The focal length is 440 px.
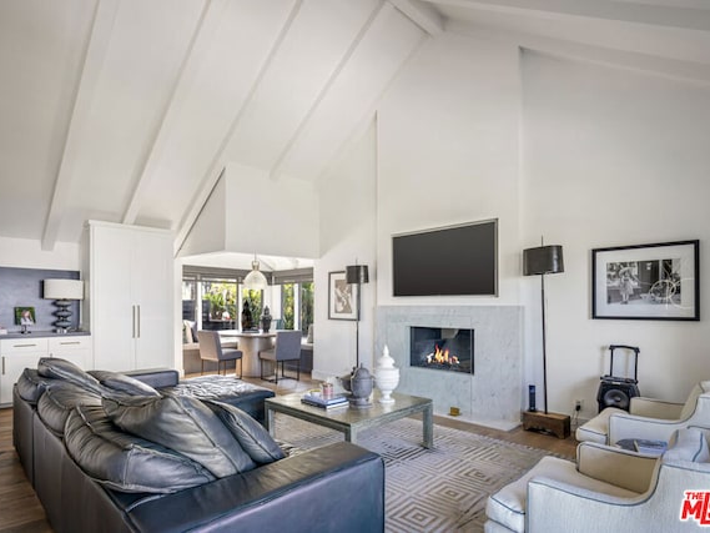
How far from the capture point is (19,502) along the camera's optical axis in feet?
9.14

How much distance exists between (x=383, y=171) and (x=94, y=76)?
3.50m

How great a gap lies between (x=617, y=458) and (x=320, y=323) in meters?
5.21

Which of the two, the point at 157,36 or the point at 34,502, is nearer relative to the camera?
the point at 34,502

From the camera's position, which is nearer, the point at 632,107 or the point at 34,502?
the point at 34,502

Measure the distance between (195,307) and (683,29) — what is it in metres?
8.28

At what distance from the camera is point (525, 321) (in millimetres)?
4770

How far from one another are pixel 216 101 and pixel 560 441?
5.17 meters

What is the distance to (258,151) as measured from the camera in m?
6.16

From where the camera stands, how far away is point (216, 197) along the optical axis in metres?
6.28

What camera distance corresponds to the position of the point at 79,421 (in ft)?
6.42

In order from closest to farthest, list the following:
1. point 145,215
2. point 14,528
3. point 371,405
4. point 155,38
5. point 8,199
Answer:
point 14,528 < point 371,405 < point 155,38 < point 8,199 < point 145,215

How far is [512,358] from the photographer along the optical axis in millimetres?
4722

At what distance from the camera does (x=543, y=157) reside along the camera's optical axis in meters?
4.70

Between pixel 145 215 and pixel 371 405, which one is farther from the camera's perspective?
pixel 145 215

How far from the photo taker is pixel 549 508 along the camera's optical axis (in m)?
1.84

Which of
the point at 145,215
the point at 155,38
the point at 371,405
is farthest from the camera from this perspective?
the point at 145,215

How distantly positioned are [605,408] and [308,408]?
250 cm

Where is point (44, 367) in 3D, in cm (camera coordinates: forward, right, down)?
(302, -218, 71)

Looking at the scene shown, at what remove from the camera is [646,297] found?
4010 millimetres

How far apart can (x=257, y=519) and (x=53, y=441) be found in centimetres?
141

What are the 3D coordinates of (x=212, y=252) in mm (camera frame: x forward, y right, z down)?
(6310, -2058, -197)

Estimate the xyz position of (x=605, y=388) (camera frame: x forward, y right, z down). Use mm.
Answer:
(3984, 2214, 1082)
